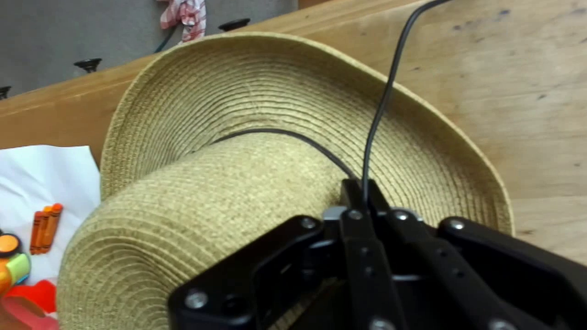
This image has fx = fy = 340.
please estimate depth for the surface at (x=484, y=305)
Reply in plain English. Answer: The distance between the lens and the surface at (x=484, y=305) is 7.5 cm.
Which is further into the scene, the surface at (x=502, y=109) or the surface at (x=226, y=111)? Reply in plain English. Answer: Between the surface at (x=502, y=109) and the surface at (x=226, y=111), the object deeper in the scene is the surface at (x=226, y=111).
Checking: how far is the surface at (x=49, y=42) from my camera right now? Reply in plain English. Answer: Looking through the camera, the surface at (x=49, y=42) is about 122.3 cm away.
